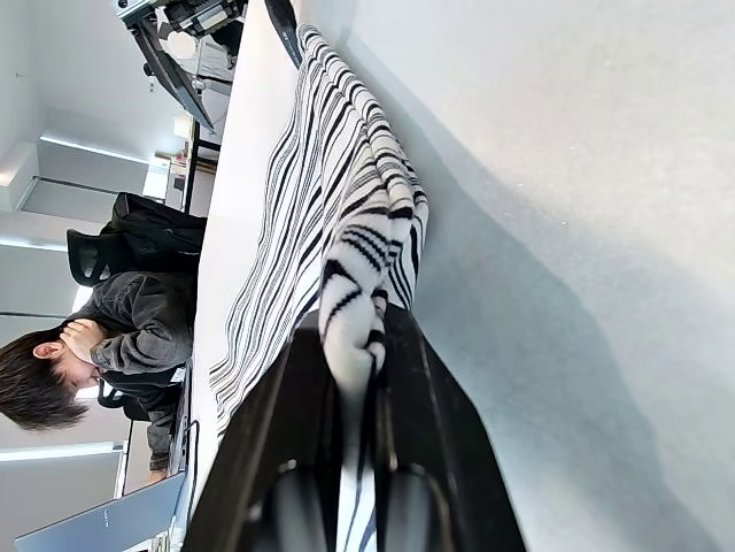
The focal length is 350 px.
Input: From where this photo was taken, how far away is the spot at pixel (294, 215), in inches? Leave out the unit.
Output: 8
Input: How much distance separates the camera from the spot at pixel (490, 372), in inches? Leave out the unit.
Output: 4
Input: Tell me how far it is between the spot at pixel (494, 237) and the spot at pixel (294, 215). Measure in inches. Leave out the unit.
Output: 6
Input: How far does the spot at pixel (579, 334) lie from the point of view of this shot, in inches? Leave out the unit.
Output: 3
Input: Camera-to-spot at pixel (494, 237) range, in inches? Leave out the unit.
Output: 4
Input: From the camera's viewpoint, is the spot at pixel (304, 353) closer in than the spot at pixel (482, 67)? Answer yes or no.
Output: Yes.
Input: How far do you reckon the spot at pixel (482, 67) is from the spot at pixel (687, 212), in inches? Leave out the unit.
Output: 3
